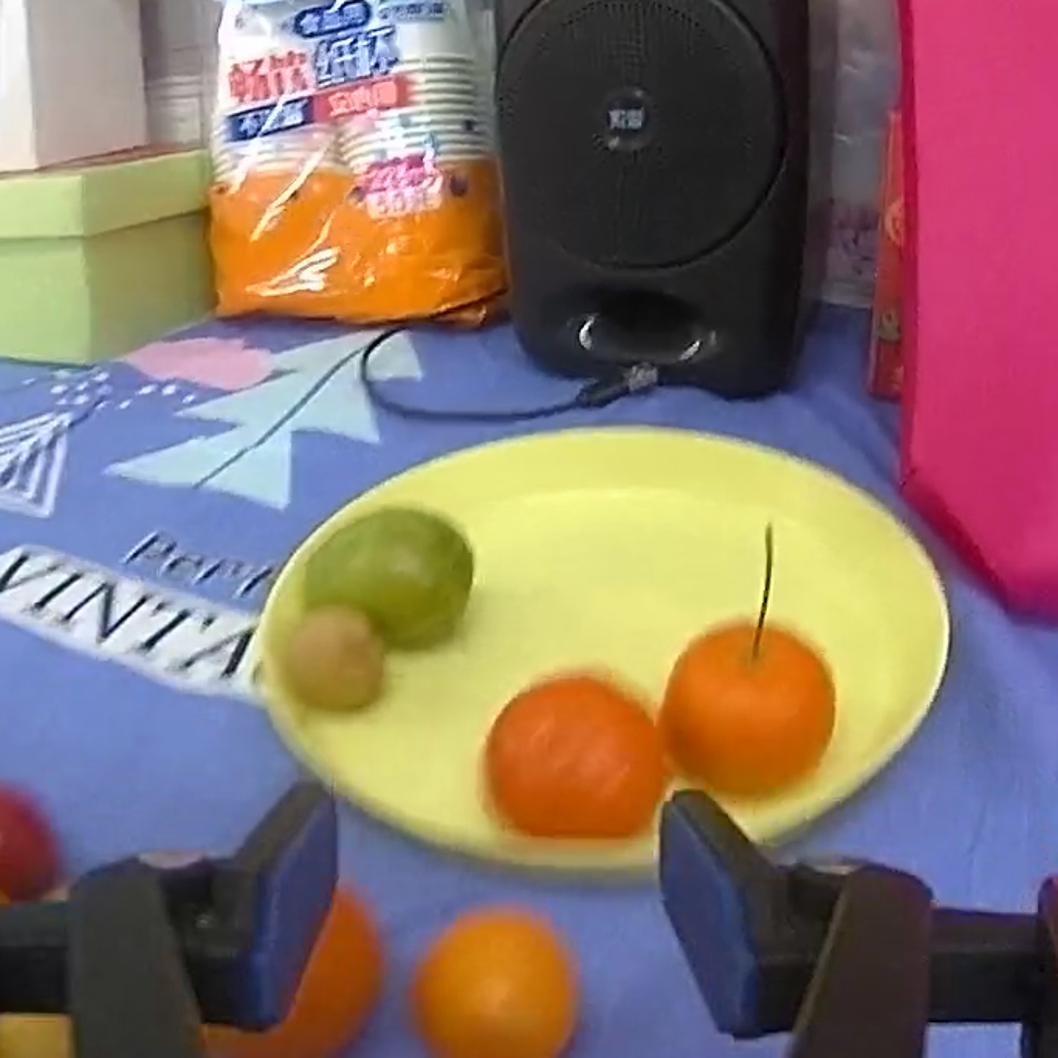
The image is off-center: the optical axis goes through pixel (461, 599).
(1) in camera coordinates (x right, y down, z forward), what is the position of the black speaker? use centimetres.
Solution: (5.9, -16.0, 41.5)
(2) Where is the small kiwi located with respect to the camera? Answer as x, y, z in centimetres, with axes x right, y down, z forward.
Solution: (-4.0, 3.3, 29.3)
